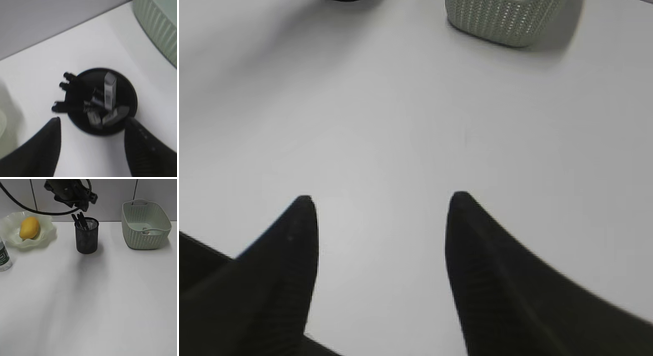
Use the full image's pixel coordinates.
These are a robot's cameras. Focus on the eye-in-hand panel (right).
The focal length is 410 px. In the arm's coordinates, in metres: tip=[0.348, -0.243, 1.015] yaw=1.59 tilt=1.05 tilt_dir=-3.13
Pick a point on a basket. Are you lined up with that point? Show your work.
Basket: pixel (498, 15)
Going straight down, the gripper lands at: (379, 355)
Error right in the image ≈ 0.142 m
Error up in the image ≈ 0.344 m
Image right, in the arm's axes = (cos(yaw), sin(yaw)) = (cos(1.59), sin(1.59)) = (-0.019, 1.000)
Image up, in the arm's axes = (-sin(yaw), cos(yaw)) = (-1.000, -0.019)
Move = error right × image right + error up × image up = 0.142 × (-0.019, 1.000) + 0.344 × (-1.000, -0.019) = (-0.347, 0.135) m
Goal = tip + move = (0.348, -0.243) + (-0.347, 0.135) = (0.001, -0.108) m
Distance to move = √((-0.347)² + 0.135²) = 0.372 m
Lined up (within 0.02 m)? 0.372 ≥ 0.02, so no
